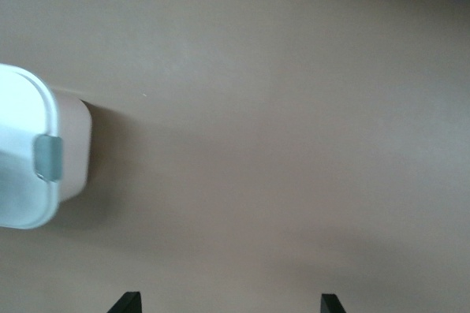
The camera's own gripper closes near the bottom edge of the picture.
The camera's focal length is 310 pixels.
is the gripper right of the lid at pixel column 30, row 142
Answer yes or no.
Yes

My camera shows the lid at pixel column 30, row 142; should I move up or down in this frame to point straight at it? Answer in a sentence.
To face the lid at pixel column 30, row 142 head-on, the arm should shift in its camera frame up.

